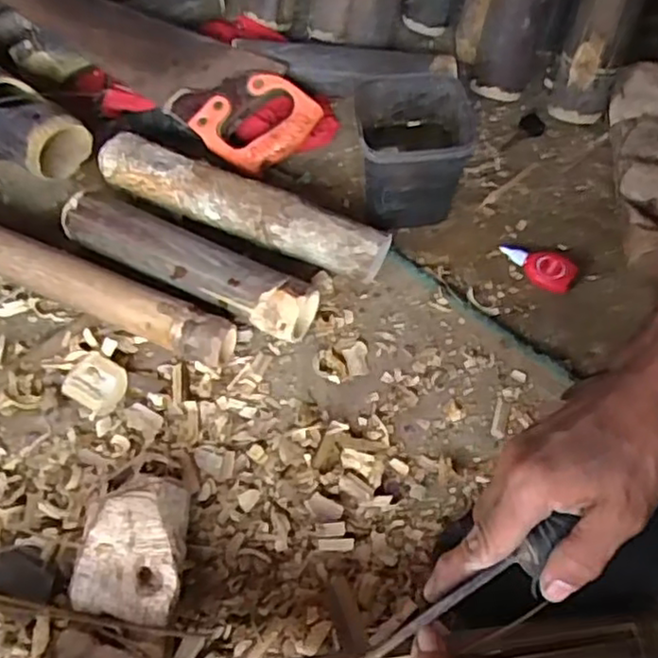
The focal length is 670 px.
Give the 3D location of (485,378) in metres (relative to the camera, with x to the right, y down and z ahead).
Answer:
(0.145, 0.046, 0.612)

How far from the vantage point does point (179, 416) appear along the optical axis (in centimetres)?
59.2

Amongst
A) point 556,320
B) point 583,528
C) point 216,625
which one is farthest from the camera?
point 556,320

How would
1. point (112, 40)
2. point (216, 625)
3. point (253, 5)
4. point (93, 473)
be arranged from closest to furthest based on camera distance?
point (216, 625)
point (93, 473)
point (112, 40)
point (253, 5)

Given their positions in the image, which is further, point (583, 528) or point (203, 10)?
point (203, 10)

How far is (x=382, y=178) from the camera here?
0.629 m

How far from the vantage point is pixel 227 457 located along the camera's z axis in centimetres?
57.1

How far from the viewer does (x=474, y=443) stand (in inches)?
22.81

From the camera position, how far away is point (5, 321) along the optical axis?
659mm

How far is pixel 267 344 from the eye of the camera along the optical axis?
633mm

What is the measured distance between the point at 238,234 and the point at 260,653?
1.248 feet

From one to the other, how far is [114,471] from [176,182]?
0.948ft

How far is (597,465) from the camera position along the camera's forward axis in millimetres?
350

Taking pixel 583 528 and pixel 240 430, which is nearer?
pixel 583 528

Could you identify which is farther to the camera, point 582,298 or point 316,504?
point 582,298

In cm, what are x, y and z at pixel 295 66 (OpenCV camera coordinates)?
(-3.9, -30.5, 77.1)

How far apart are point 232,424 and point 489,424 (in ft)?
0.742

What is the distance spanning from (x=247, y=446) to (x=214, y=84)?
429 mm

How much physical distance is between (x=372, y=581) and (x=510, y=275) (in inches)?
13.22

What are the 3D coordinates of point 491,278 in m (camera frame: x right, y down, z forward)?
(0.167, -0.052, 0.679)

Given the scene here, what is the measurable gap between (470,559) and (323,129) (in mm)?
552

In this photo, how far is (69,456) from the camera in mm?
576

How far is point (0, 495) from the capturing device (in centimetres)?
55.5
